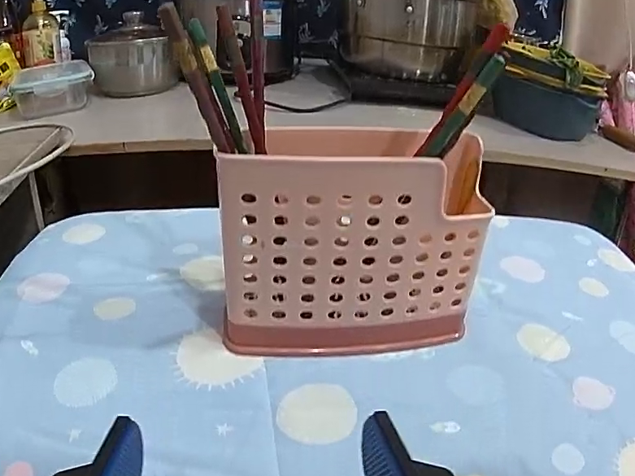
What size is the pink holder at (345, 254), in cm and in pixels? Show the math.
True span ~ 15.9 cm
Opposite edges: (352, 129), (361, 352)
Span in the image = sqrt((361 - 352)**2 + (352 - 129)**2) = 223 px
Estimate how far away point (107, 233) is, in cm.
51.2
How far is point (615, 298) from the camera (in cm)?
40.0
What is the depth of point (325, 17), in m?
1.082
